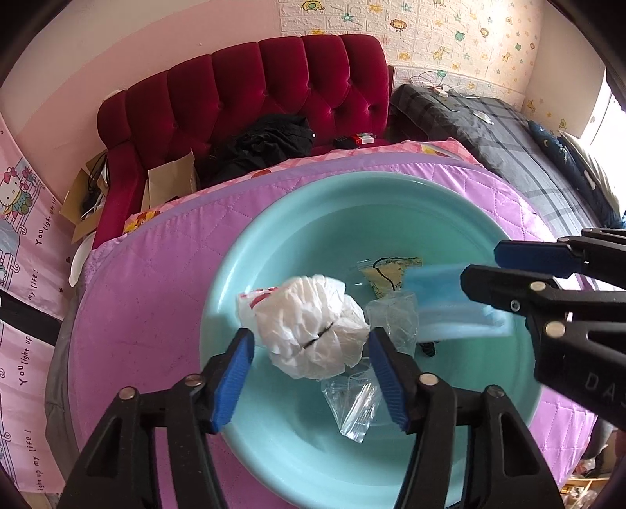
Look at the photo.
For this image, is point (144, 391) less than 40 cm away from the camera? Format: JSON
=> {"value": true}
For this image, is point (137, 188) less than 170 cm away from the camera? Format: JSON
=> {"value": true}
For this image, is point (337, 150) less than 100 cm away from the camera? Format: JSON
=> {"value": true}
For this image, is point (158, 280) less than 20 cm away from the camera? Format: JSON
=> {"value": false}
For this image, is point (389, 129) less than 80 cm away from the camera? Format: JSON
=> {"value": false}
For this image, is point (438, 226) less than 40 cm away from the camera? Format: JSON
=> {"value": true}
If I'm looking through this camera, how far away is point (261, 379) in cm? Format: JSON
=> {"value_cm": 17.1}
